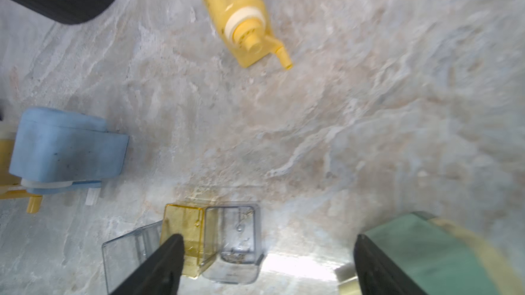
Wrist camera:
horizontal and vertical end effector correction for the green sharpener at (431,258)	9 centimeters right, 2 centimeters down
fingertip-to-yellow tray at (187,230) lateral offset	8 centimeters left
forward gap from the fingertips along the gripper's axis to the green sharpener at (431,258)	1 centimeter
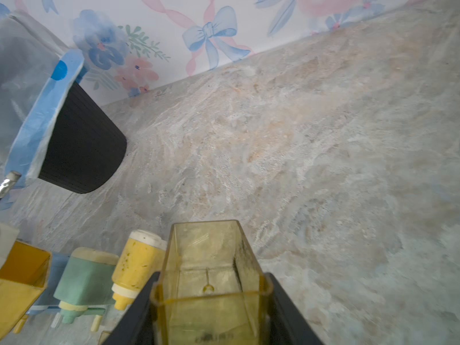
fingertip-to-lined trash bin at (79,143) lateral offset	28 centimeters left
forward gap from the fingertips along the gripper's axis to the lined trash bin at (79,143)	30 centimeters
